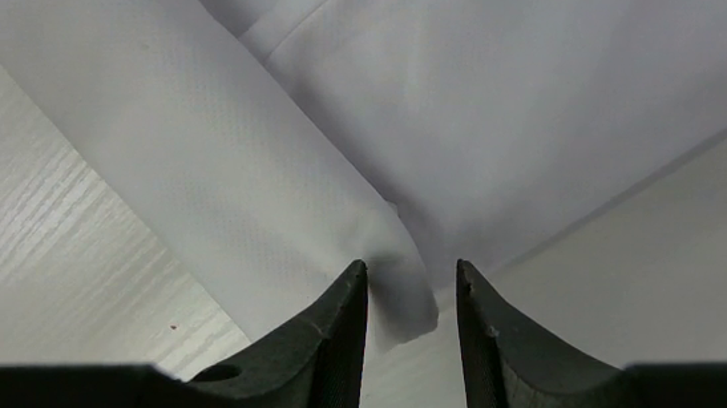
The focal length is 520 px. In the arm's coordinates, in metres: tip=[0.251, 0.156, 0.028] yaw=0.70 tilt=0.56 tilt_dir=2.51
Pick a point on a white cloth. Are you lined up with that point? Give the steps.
White cloth: at (104, 37)
Going straight down, the gripper lands at: (414, 259)
Gap right in the picture: about -0.089 m
Gap up in the picture: about 0.066 m
Picture right, in the arm's axes = (cos(yaw), sin(yaw)) = (cos(0.70), sin(0.70)) = (0.765, 0.644)
Picture up, in the arm's axes = (-sin(yaw), cos(yaw)) = (-0.644, 0.765)
Move = gap right * picture right + gap up * picture up = -0.089 * (0.765, 0.644) + 0.066 * (-0.644, 0.765) = (-0.111, -0.007) m
New position = tip + move = (0.251, 0.156) + (-0.111, -0.007) = (0.140, 0.149) m
Distance to move = sqrt((-0.111)^2 + (-0.007)^2) = 0.111 m
Lined up (within 0.02 m)? 0.111 >= 0.02, so no
